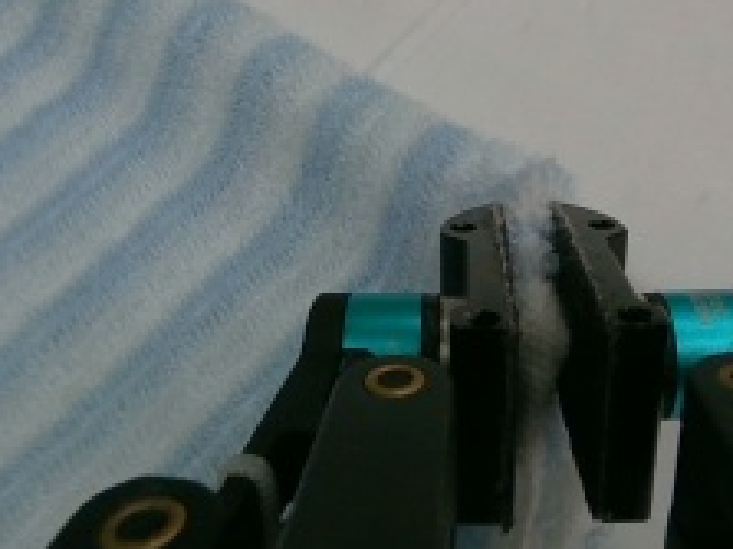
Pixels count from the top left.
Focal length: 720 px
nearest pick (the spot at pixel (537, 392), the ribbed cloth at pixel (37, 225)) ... spot at pixel (537, 392)
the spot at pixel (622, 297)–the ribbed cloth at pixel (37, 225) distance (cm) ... 12
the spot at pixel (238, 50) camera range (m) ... 0.15
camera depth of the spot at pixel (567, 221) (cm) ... 9
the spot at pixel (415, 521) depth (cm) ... 5
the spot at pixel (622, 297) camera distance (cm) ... 8
